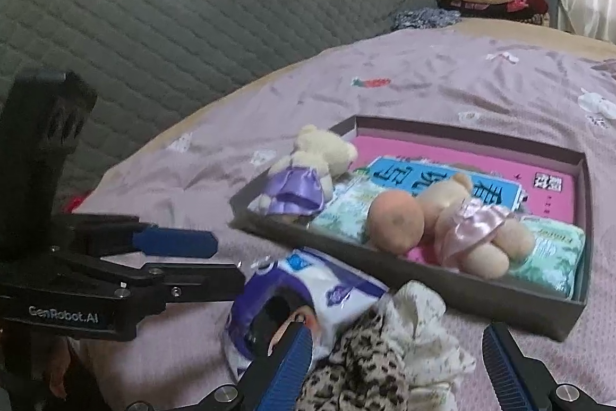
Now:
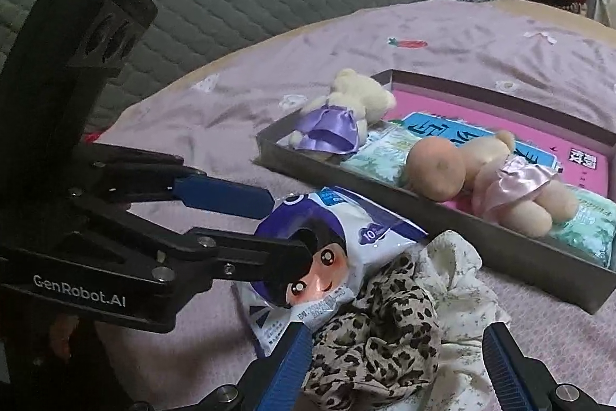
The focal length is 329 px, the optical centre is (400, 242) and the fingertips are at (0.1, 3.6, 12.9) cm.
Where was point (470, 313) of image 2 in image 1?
[435, 359]
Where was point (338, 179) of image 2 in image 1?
[307, 240]
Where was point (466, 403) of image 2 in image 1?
out of view
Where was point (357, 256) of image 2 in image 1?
[326, 318]
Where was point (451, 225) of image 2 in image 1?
[415, 275]
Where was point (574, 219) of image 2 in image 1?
[533, 253]
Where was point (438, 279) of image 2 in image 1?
[402, 330]
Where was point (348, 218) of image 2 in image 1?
[315, 282]
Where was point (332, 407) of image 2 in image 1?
out of view
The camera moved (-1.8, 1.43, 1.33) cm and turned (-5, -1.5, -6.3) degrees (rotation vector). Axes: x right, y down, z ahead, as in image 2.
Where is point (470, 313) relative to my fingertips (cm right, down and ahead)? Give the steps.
Match in image 1: (435, 359)
Lens distortion: small
Without the rotation = (435, 359) rotated by (5, 1.5, 6.3) degrees = (431, 331)
Parallax in x = 431 - 470 = -39 px
Pixels from centre = 431 - 400 = 31 px
Depth = (focal length * move right - pixels from centre * move ahead) / parallax = (329 * (-1.8) - 31 * 1.33) / (-39) = (-592.2 - 41.23) / (-39) = -633.43 / (-39) = 16.2 cm
Right of the camera: about 3.6 cm
Down from the camera: about 3.6 cm
Offset = (right, down, depth) - fingertips = (3.6, 3.6, 16.2) - (0.1, 3.6, 12.9) = (3.5, 0.0, 3.3) cm
Is that point where the fingertips would close? no
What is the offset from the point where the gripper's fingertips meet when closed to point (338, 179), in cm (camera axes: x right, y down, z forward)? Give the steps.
Match in image 1: (307, 240)
Lens distortion: small
Without the rotation = (307, 240) rotated by (5, 1.5, 6.3) degrees = (318, 202)
Parallax in y = 202 - 179 = 23 px
Pixels from centre = 202 - 242 = -40 px
Depth = (focal length * move down - pixels from centre * move ahead) / parallax = (329 * 1.43 - (-40) * 1.33) / 23 = (470.47 - (-53.2)) / 23 = 523.67 / 23 = 22.8 cm
Right of the camera = (x - centre x) * depth / focal length = (338 - 400) * 22.8 / 329 = -4.3 cm
Down from the camera = (y - centre y) * depth / focal length = (179 - 242) * 22.8 / 329 = -4.4 cm
Offset = (right, down, depth) - fingertips = (-4.3, -4.4, 22.8) - (0.1, 3.6, 12.9) = (-4.4, -8.0, 9.9) cm
Is that point where the fingertips would close? no
